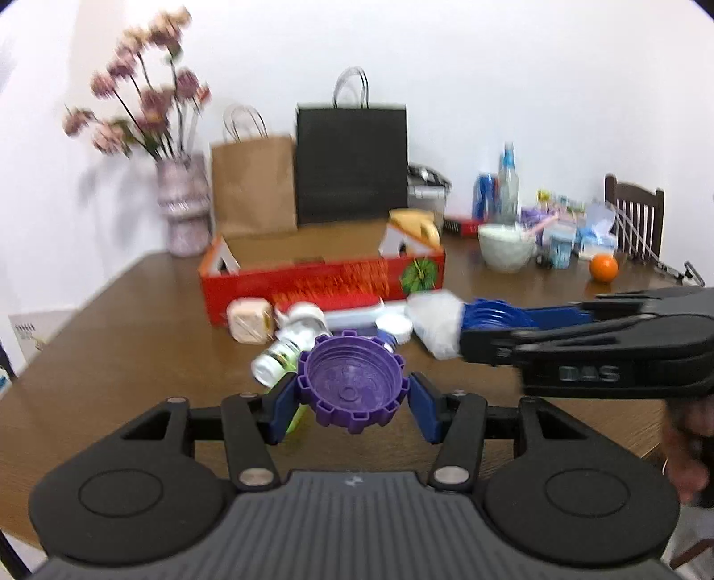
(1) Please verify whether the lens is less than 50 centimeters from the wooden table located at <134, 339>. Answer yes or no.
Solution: yes
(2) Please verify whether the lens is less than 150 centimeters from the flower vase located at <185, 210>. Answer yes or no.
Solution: yes
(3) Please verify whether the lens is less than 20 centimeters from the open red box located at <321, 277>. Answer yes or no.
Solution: no
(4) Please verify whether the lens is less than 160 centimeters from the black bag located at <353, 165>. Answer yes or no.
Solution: yes
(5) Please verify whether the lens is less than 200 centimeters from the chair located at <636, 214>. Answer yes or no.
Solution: yes
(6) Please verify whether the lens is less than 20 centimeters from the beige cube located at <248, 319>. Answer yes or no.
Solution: no
